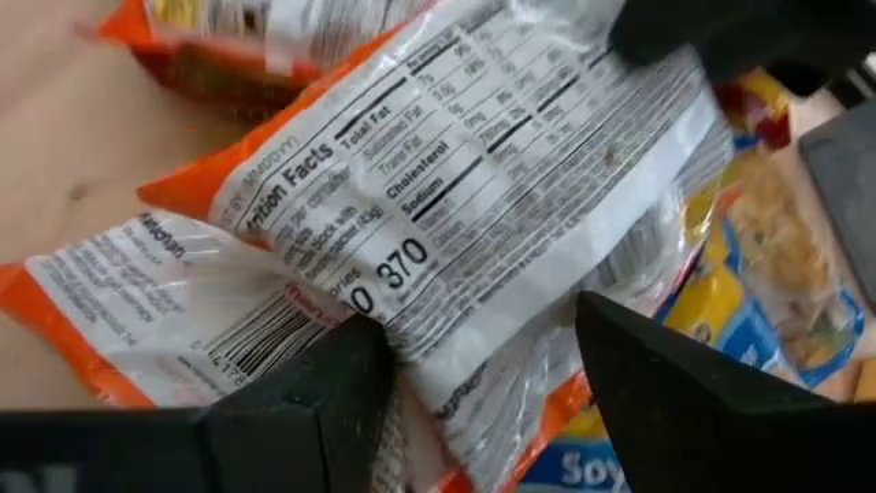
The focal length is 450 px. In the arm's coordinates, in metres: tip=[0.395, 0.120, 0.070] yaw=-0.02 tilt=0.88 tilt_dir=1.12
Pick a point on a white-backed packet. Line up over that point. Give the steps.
White-backed packet: pixel (466, 193)
Spot straight below the gripper: (478, 321)
Offset right in the image ≈ -0.014 m
Offset up in the image ≈ 0.021 m
Image right, in the arm's axes = (cos(yaw), sin(yaw)) = (cos(-0.02), sin(-0.02)) = (1.000, -0.020)
Image up, in the arm's axes = (-sin(yaw), cos(yaw)) = (0.020, 1.000)
Move = offset right · image right + offset up · image up = -0.014 · (1.000, -0.020) + 0.021 · (0.020, 1.000) = (-0.014, 0.021) m
Goal = tip + move = (0.395, 0.120) + (-0.014, 0.021) = (0.381, 0.141) m
Length of the move = √((-0.014)² + 0.021²) = 0.025 m
Already lined up (within 0.02 m)? 0.025 ≥ 0.02, so no
